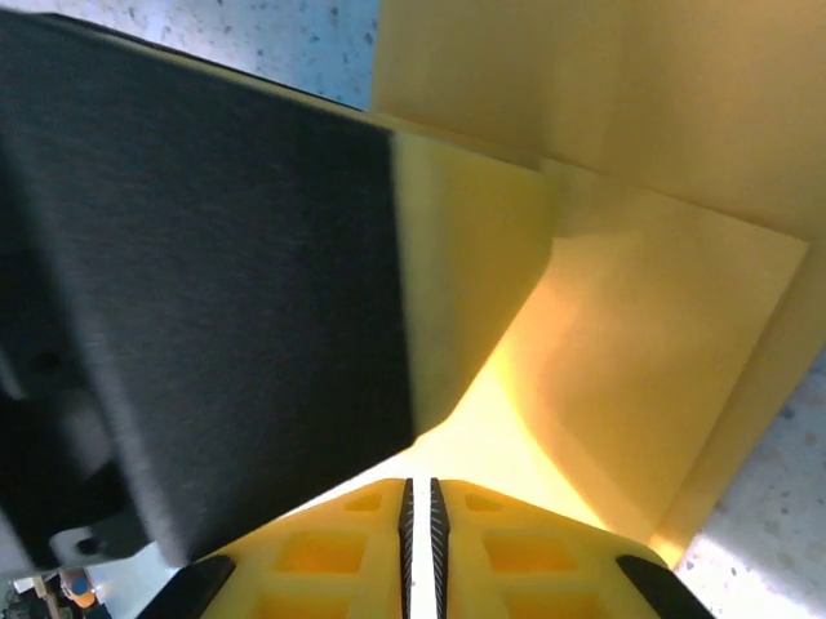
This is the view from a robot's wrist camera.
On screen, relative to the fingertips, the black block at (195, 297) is higher.
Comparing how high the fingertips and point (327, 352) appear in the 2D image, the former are lower.
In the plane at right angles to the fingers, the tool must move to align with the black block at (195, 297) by 2.2 cm left and 5.3 cm up.
